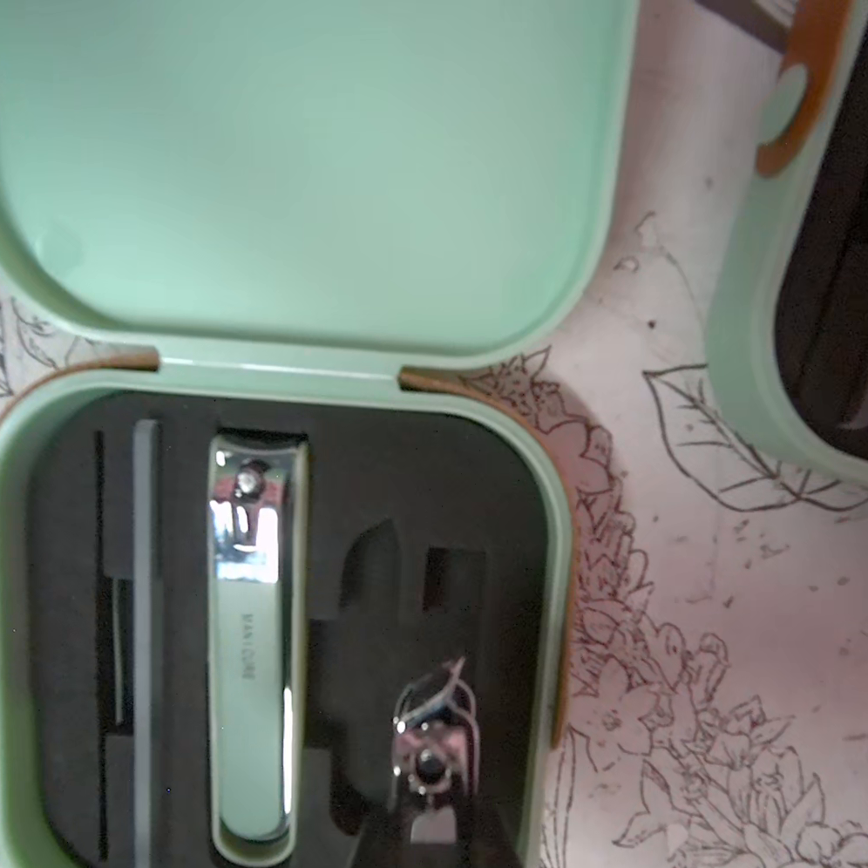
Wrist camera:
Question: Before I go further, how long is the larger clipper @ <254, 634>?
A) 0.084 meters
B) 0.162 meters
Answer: A

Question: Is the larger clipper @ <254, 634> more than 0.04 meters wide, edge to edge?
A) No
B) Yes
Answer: A

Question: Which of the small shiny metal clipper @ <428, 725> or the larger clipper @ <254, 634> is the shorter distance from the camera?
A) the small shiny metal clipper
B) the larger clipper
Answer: A

